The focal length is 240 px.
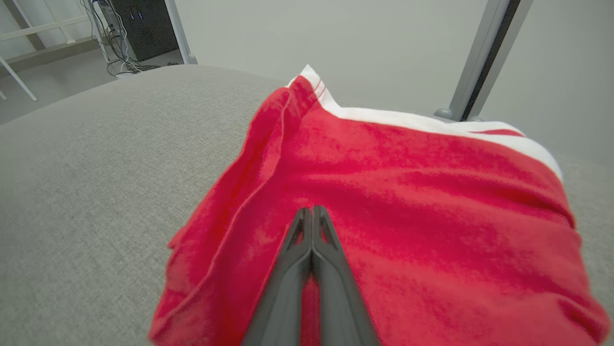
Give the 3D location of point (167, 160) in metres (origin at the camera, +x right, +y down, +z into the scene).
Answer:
(-0.130, -0.011, 0.225)

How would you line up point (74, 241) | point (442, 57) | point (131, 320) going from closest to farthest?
point (131, 320) < point (74, 241) < point (442, 57)

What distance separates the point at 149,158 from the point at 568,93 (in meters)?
0.66

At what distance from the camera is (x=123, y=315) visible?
129mm

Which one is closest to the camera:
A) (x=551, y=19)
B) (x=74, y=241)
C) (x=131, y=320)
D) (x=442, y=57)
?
(x=131, y=320)

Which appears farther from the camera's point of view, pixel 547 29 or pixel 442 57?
pixel 442 57

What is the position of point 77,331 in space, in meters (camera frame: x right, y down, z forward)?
(-0.124, 0.087, 0.122)

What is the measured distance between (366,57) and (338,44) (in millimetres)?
83

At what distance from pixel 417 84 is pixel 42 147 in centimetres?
64.9

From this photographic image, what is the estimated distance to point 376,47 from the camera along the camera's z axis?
1.836 feet

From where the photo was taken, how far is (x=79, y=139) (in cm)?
24.9

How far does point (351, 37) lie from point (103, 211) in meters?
0.60

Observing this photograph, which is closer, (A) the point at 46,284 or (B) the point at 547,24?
(A) the point at 46,284

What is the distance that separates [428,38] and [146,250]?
1.943ft

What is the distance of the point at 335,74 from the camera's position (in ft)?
2.18

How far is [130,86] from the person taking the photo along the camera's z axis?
0.37 m

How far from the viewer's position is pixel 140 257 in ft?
0.50

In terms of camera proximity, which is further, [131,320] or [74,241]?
[74,241]

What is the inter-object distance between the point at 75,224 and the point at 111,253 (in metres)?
0.05

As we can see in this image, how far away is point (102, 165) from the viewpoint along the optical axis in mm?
219

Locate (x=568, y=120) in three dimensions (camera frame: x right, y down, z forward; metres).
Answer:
(0.496, -0.096, 0.422)

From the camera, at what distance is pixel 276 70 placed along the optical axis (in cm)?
78.0

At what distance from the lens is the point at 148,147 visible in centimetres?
24.0
